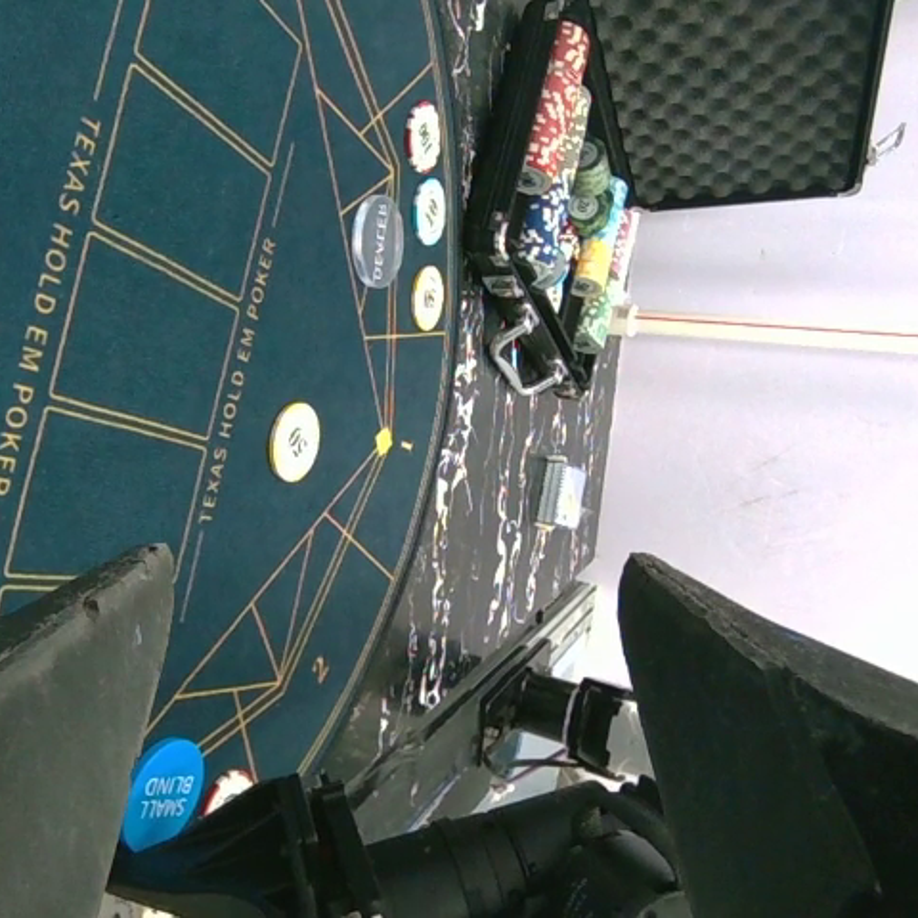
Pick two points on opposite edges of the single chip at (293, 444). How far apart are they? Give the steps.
Actual size ≈ 4.1 cm
Endpoints: (283, 480), (305, 403)
Apparent size = √((305 - 283)² + (480 - 403)²) = 80 px
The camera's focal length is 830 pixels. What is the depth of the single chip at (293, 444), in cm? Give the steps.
Distance from the camera = focal length × actual size / apparent size = 830 × 4.1 / 80 = 42.5 cm
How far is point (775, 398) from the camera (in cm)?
99.0
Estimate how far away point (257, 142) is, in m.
0.358
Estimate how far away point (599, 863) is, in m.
0.294
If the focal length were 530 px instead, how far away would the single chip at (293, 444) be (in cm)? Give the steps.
Distance from the camera = focal length × actual size / apparent size = 530 × 4.1 / 80 = 27.2 cm
